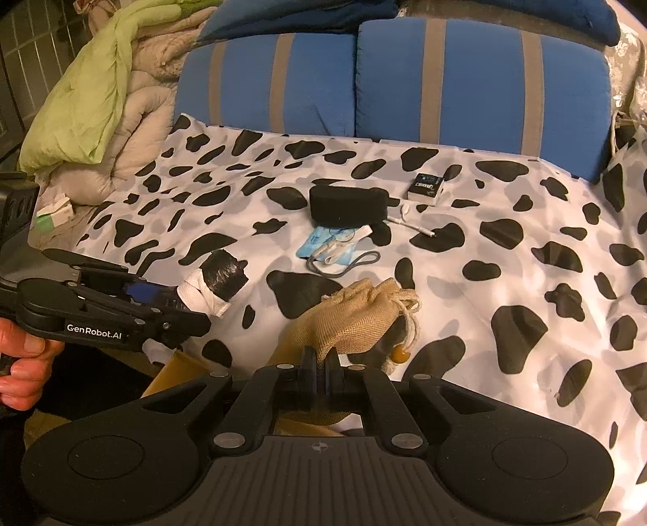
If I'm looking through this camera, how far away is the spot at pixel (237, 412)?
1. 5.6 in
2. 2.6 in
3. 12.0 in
2.
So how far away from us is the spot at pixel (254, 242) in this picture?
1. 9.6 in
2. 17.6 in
2.
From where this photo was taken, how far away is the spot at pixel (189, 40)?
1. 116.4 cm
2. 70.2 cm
2.
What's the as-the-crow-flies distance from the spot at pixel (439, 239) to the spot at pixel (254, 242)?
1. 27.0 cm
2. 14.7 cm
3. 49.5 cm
1.
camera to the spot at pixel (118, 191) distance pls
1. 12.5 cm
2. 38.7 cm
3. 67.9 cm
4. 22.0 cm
3.
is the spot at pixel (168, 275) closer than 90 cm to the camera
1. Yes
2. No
1.
